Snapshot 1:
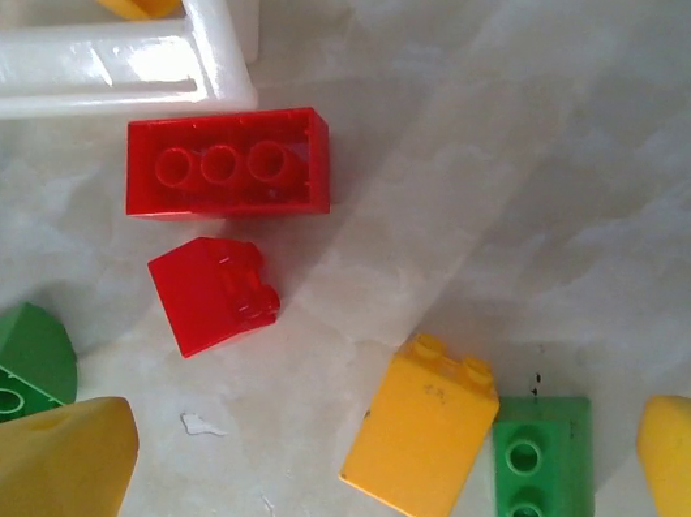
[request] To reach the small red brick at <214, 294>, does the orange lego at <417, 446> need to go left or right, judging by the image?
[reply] left
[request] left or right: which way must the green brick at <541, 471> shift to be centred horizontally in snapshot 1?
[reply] left
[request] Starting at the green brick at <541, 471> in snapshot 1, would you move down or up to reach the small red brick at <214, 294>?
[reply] up
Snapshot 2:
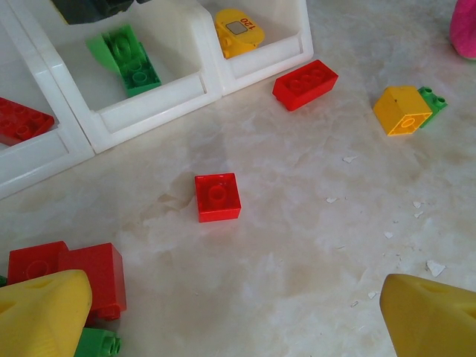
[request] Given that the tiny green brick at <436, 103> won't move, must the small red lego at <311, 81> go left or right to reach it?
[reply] right
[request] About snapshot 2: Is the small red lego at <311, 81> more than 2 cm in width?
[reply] yes
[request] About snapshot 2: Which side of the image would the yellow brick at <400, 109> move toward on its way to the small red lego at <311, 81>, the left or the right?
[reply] left
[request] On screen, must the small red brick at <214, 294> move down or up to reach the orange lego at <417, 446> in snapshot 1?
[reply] down
